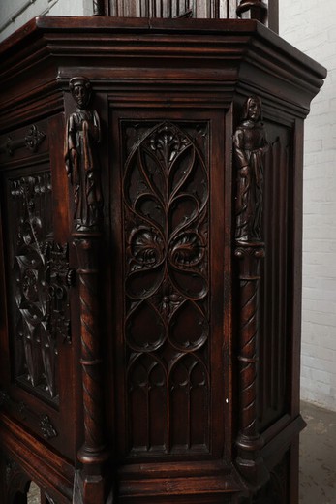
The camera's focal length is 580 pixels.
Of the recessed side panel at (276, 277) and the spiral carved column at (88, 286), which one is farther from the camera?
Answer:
the recessed side panel
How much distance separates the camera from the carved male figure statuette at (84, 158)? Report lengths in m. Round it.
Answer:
~0.93m
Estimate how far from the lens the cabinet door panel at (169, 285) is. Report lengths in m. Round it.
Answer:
~0.99m
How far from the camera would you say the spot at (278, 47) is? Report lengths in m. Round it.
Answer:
~0.97m
